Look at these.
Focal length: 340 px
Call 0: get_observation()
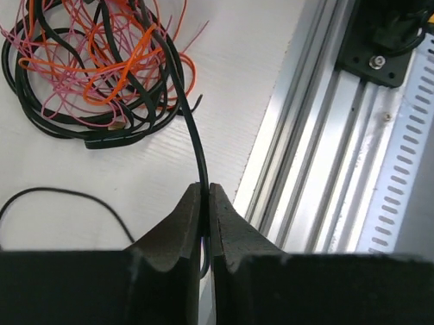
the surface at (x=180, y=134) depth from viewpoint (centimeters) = 30.5
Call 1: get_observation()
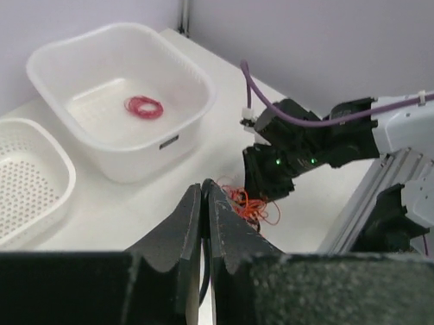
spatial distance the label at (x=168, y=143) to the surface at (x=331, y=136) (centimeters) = 29.8
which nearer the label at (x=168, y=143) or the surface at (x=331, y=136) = surface at (x=331, y=136)
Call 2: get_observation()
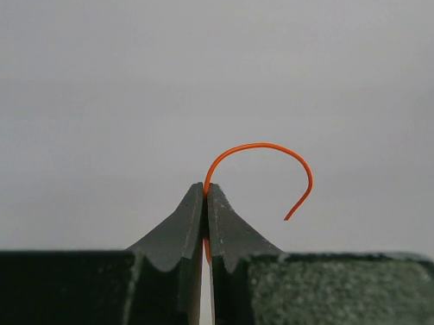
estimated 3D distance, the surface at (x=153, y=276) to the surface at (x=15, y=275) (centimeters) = 1.4
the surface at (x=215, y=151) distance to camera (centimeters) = 53.5
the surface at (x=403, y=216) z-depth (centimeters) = 70.6
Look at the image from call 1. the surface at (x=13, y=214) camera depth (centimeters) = 60.5
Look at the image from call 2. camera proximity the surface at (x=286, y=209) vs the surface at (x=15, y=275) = surface at (x=15, y=275)
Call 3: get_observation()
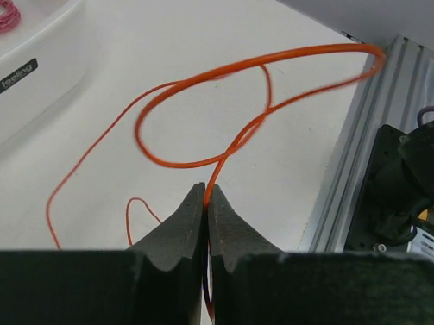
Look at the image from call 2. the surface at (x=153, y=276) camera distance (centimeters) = 3.9
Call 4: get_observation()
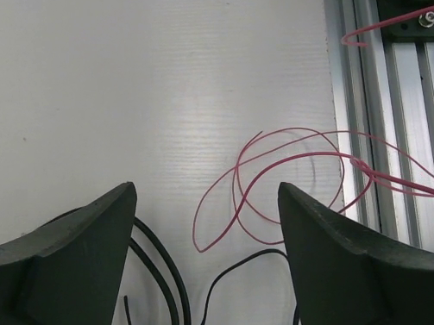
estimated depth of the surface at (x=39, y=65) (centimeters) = 27.9
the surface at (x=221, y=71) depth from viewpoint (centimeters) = 28.8
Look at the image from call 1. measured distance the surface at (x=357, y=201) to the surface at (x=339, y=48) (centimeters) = 36.4
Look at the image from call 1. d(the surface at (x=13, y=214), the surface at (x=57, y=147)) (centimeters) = 14.5
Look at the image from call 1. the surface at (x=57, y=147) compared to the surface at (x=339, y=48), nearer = surface at (x=57, y=147)
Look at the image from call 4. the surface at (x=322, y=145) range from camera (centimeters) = 28.4
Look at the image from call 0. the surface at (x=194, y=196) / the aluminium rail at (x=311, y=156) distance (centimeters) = 22.7
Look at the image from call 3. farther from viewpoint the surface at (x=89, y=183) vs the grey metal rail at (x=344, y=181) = grey metal rail at (x=344, y=181)
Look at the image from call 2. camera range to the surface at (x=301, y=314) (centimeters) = 3.1
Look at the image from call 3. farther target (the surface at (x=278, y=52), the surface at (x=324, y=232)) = surface at (x=278, y=52)
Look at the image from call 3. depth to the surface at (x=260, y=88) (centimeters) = 47.6
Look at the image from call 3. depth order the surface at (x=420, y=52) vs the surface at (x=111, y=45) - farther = surface at (x=420, y=52)
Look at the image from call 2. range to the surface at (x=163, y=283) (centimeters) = 4.5
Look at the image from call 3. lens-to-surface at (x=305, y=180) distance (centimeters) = 43.0
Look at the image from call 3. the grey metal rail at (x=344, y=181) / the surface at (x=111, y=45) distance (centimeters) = 35.9
